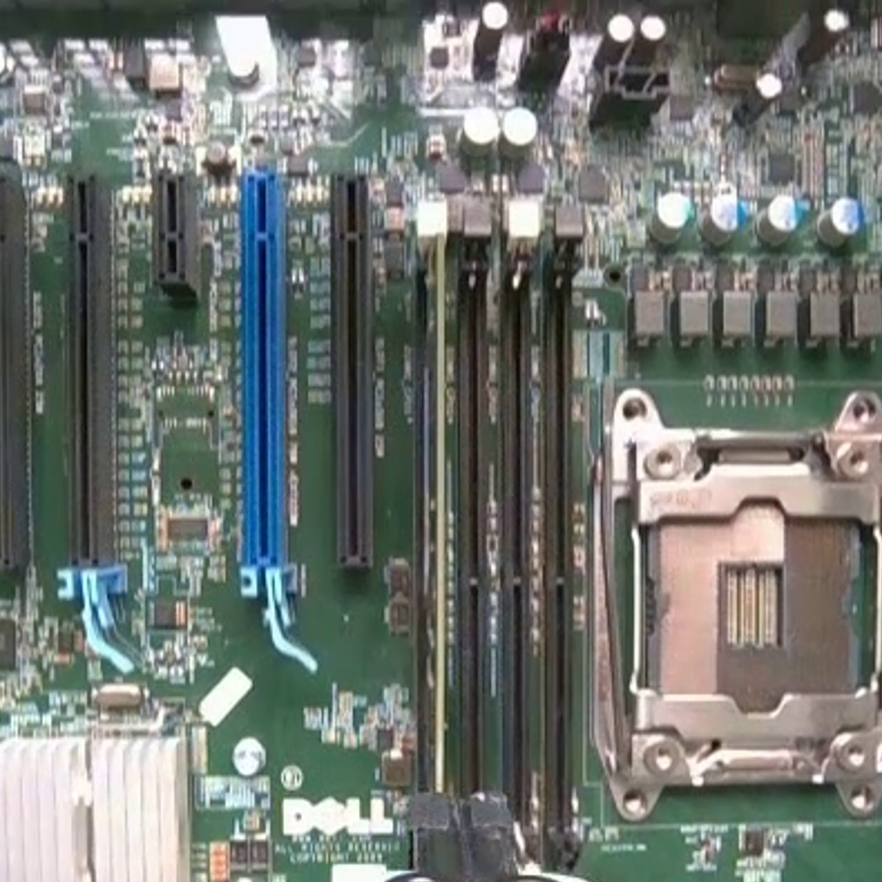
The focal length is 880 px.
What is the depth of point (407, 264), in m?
0.213
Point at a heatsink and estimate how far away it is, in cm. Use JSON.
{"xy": [88, 816], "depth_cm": 20.5}
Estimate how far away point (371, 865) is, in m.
0.216
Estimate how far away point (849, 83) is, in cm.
21.5
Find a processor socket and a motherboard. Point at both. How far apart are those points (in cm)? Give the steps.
Processor socket: at (749, 615), depth ≈ 21.4 cm
Motherboard: at (436, 378), depth ≈ 20.6 cm
Gap across the image ≈ 9.5 cm
Depth gap = 21.4 - 20.6 = 0.8 cm
Total distance = √(gap across the image² + depth gap²) = √(9.5² + 0.8²) = 9.5 cm
